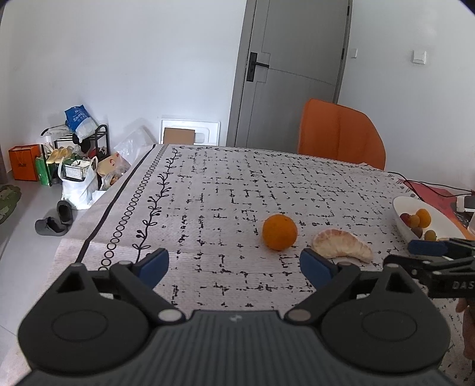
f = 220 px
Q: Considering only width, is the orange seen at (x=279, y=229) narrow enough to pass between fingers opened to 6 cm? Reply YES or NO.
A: YES.
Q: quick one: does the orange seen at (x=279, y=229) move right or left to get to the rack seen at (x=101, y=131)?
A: Left.
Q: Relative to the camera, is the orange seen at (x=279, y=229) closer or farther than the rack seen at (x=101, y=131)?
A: Closer.
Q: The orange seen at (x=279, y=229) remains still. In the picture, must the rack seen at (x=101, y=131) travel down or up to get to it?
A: Down.
